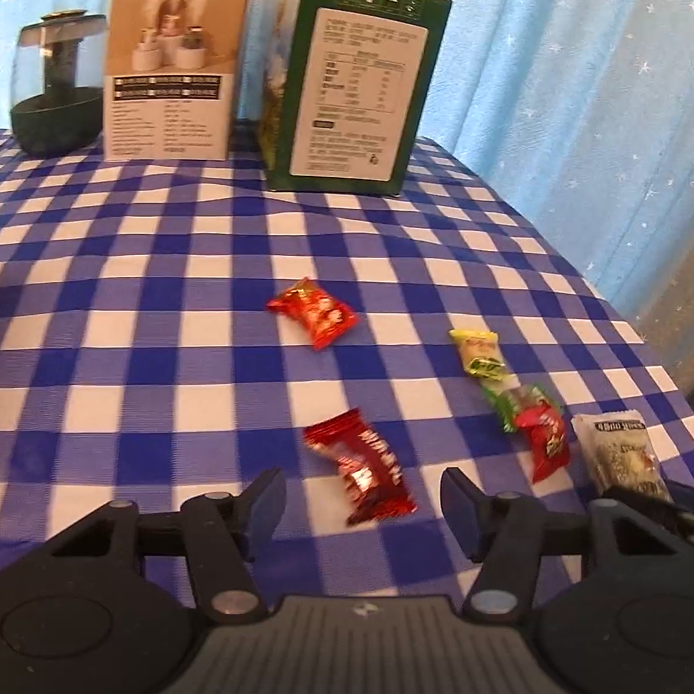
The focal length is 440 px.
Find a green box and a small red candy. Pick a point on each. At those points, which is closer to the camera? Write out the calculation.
Green box: pixel (348, 69), depth ≈ 29.8 cm
Small red candy: pixel (368, 465), depth ≈ 18.4 cm
Depths: 18.4 < 29.8
Closer: small red candy
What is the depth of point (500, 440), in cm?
22.7
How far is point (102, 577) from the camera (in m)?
0.059
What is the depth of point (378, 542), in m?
0.175
